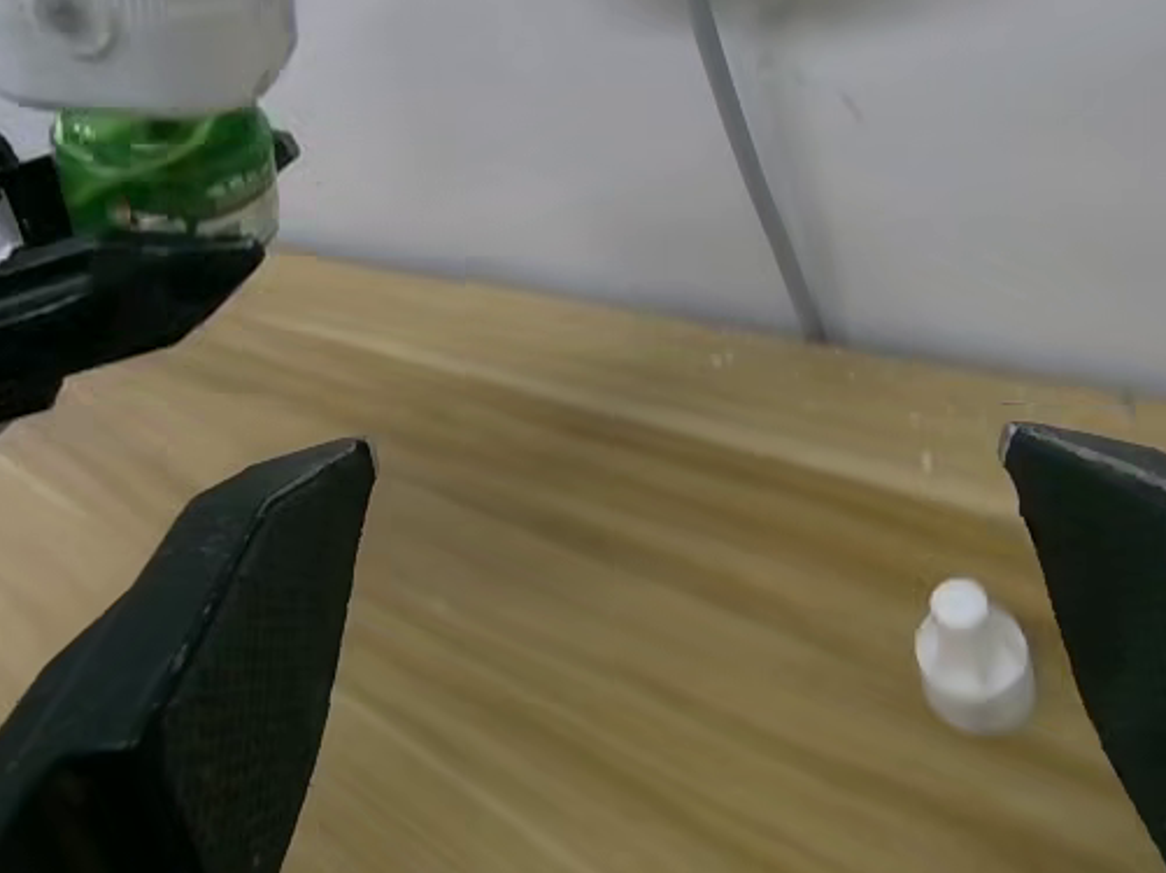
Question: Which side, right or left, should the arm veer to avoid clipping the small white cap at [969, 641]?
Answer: left

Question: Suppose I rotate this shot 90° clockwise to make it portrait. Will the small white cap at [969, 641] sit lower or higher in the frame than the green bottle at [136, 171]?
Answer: lower

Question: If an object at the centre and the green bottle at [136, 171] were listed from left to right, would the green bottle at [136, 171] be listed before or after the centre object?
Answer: before

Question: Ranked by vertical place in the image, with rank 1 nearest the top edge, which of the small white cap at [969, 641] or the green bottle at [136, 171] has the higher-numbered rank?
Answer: the small white cap

